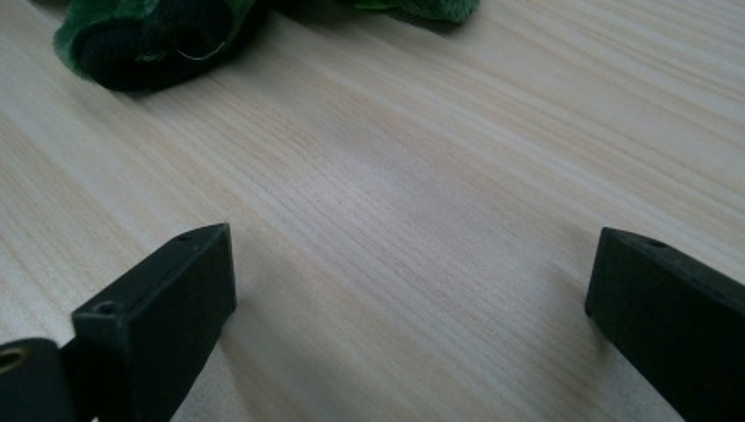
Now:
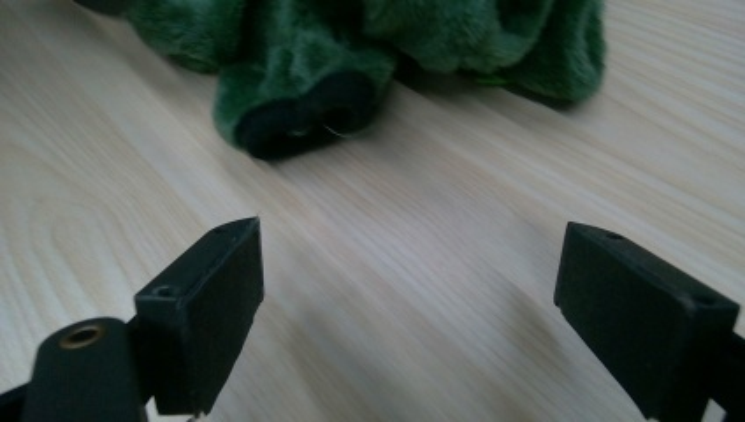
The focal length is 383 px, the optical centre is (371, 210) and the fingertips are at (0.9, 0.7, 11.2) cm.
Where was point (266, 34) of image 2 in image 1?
out of view
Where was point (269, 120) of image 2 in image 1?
[108, 41]
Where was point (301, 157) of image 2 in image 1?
[168, 91]
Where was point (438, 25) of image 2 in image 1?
out of view
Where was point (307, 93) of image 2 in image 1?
[152, 12]
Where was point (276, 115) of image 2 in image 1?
[116, 35]
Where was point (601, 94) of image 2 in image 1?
[483, 17]
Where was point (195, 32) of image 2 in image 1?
out of view
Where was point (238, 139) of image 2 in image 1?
[78, 65]
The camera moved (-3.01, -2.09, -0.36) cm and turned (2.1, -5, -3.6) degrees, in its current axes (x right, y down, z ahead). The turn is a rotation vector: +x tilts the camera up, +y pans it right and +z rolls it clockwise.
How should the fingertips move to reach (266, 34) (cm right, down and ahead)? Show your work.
Match in image 1: out of view, so can't triangulate
Depth by eye ≈ 14.3 cm
Right of the camera = (x - centre x) · depth / focal length = (266 - 371) · 14.3 / 383 = -3.9 cm
Down from the camera = (y - centre y) · depth / focal length = (34 - 210) · 14.3 / 383 = -6.6 cm
From the fingertips = (right, down, depth) - fingertips = (-3.9, -6.6, 14.3) - (0.9, 0.7, 11.2) = (-4.8, -7.3, 3.1) cm
Between the fingers? no
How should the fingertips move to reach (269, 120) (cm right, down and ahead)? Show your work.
Match in image 1: (108, 41)
Lens distortion: small
With the camera's turn undone = (108, 41) rotated by (-2.1, 5, 3.6) degrees = (168, 52)
Shift in x = 168 - 269 = -101 px
Pixels from centre = 168 - 371 = -203 px
Depth = (focal length · move right - pixels from centre · move ahead) / shift = (383 · (-3.01) - (-203) · (-0.36)) / (-101) = (-1152.83 - 73.08) / (-101) = -1225.91 / (-101) = 12.1 cm
Right of the camera = (x - centre x) · depth / focal length = (269 - 371) · 12.1 / 383 = -3.2 cm
Down from the camera = (y - centre y) · depth / focal length = (120 - 210) · 12.1 / 383 = -2.8 cm
From the fingertips = (right, down, depth) - fingertips = (-3.2, -2.8, 12.1) - (0.9, 0.7, 11.2) = (-4.1, -3.5, 0.9) cm
Between the fingers? no
